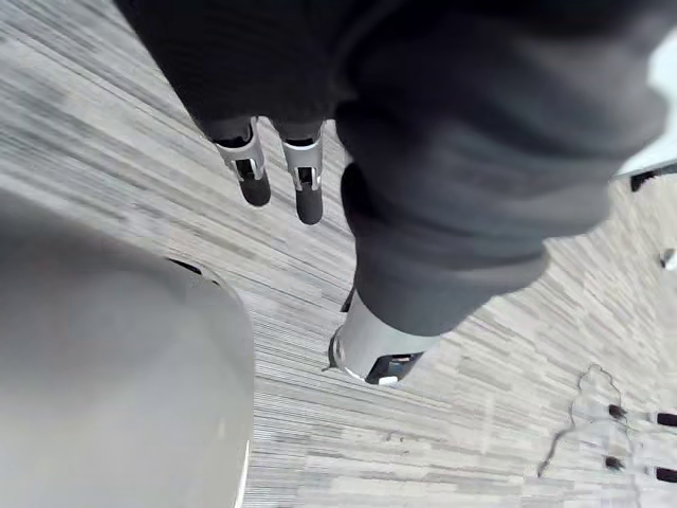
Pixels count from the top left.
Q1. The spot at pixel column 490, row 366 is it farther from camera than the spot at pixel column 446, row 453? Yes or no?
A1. Yes.

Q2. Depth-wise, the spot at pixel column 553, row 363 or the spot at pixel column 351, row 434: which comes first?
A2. spot at pixel column 351, row 434

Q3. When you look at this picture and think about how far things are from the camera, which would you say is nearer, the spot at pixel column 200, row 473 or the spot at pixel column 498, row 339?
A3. spot at pixel column 200, row 473

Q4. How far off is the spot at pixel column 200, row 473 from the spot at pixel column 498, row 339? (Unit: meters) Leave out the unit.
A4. 1.167

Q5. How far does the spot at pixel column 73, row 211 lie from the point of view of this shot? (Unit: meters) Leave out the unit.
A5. 0.482

